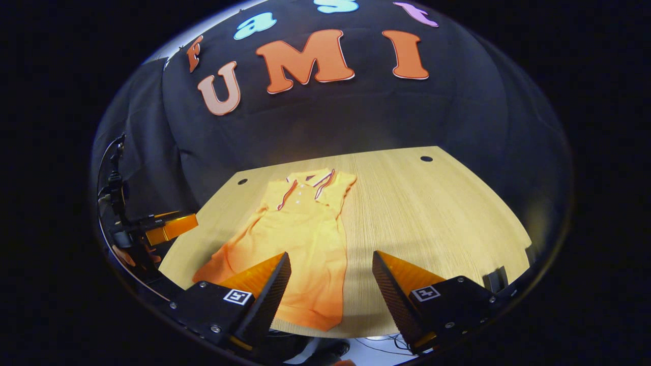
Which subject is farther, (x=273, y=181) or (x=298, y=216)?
(x=273, y=181)

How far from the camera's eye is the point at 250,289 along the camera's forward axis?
77mm

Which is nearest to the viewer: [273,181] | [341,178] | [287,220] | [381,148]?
[287,220]

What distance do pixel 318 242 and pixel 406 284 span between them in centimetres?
26.0

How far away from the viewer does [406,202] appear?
14.96 inches

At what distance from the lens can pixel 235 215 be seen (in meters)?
0.464

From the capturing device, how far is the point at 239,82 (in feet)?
1.624

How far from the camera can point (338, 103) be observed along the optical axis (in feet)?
1.846

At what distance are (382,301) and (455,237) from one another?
208 mm

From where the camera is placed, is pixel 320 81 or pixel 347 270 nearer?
pixel 347 270

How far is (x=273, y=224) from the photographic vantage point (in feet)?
1.296

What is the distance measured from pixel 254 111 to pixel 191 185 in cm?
57.6

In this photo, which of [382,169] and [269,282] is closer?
[269,282]

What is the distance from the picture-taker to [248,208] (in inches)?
19.16

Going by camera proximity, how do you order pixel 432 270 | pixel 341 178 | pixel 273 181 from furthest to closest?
pixel 273 181
pixel 341 178
pixel 432 270

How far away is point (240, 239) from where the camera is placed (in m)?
0.350

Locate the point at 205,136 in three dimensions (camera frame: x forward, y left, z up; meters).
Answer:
(0.621, 0.609, 0.289)

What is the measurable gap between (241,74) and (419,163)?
848mm

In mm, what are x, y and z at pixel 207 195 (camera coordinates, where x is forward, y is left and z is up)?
(756, 674, -51)

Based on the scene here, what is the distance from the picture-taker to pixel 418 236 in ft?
0.925

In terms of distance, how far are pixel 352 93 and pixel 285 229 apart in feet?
1.899

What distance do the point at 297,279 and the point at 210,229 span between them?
365 millimetres

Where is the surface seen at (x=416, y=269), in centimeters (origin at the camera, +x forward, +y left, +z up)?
(9.5, -6.8, -7.0)
